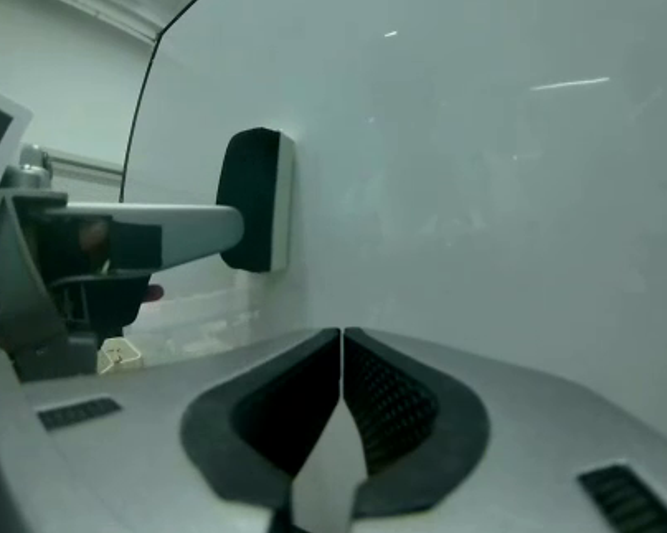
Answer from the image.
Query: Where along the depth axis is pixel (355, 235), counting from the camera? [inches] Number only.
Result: 6.4
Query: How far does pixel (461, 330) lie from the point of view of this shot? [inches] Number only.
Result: 5.4
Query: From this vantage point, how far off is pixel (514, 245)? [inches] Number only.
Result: 4.6
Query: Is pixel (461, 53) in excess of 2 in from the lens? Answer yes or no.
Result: Yes.
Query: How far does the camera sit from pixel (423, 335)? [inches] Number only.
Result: 5.8
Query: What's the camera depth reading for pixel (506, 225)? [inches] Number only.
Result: 4.7
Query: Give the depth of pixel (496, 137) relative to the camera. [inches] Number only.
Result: 4.5
